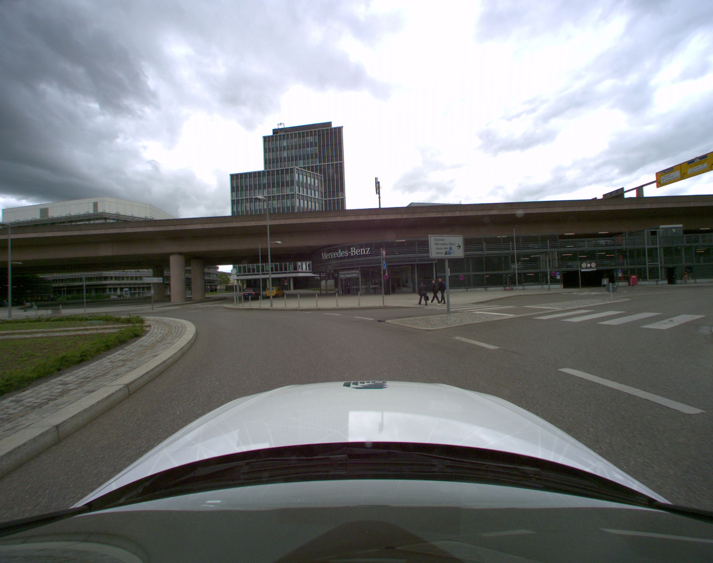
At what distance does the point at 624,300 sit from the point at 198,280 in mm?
53727

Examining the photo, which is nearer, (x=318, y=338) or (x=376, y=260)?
(x=318, y=338)

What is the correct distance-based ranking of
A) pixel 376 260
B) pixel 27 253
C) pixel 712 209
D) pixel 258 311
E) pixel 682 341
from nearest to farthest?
pixel 682 341
pixel 258 311
pixel 376 260
pixel 712 209
pixel 27 253

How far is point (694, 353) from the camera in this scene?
4.96 meters

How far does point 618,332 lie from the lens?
22.8 feet

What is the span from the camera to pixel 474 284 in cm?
3806

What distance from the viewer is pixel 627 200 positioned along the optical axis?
118ft

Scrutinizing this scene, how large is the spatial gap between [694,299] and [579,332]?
532 inches

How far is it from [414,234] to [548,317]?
1229 inches

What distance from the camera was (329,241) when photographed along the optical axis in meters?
40.5

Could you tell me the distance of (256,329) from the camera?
9636 mm

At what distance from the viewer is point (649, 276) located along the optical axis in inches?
1368

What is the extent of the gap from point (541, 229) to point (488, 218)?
29.2 ft

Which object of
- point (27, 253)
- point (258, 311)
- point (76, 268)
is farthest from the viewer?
point (76, 268)

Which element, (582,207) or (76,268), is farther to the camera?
(76,268)

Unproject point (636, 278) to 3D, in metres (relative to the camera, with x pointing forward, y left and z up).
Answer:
(34.39, -35.39, 0.23)

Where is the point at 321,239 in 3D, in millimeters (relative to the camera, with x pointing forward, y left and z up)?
(40593, 6068, 6165)

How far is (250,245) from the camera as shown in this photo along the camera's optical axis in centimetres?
4100

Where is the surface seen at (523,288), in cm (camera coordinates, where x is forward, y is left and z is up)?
(3467, -2100, -109)

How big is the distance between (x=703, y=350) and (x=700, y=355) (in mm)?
471

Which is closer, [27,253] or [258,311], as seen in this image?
[258,311]

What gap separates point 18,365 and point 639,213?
194 ft

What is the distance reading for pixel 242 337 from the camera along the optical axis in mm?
8302
